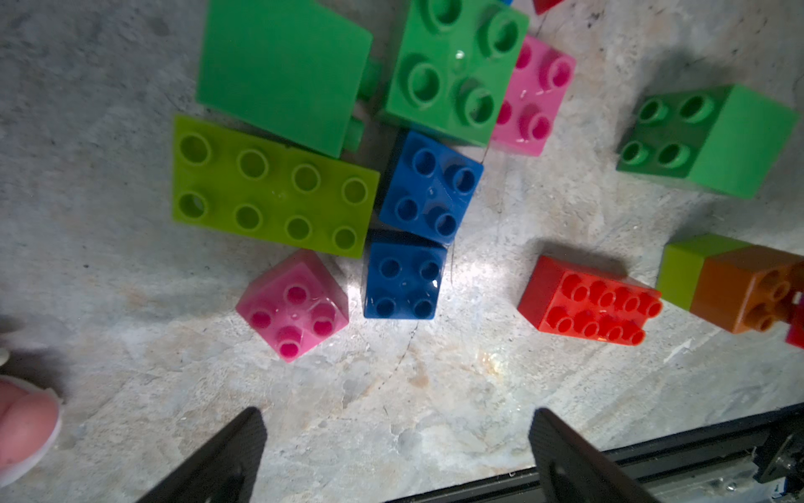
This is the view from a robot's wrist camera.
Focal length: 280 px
### If the lime oblong brick near (685, 255) were picked up and set down at the green brick near (255, 187), which way would it have moved across the image: left or right?
left

### Seen from the camera, does the green brick near (255, 187) have to move closer or farther to get over to the lime oblong brick near (685, 255)?
farther

